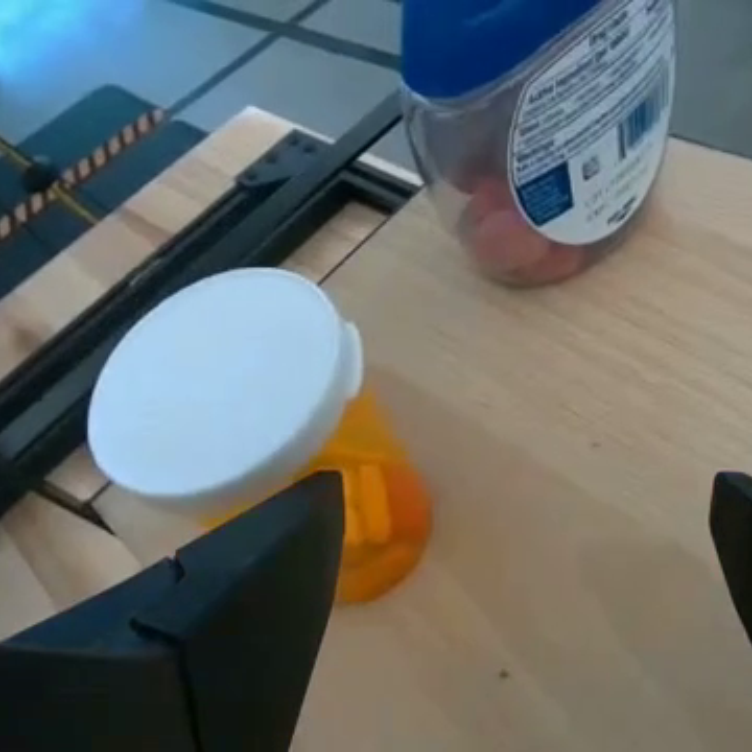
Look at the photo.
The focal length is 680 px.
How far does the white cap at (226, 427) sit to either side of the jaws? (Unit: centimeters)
left by 4.9 cm
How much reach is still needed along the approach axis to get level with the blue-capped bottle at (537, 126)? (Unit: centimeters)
6.7 cm
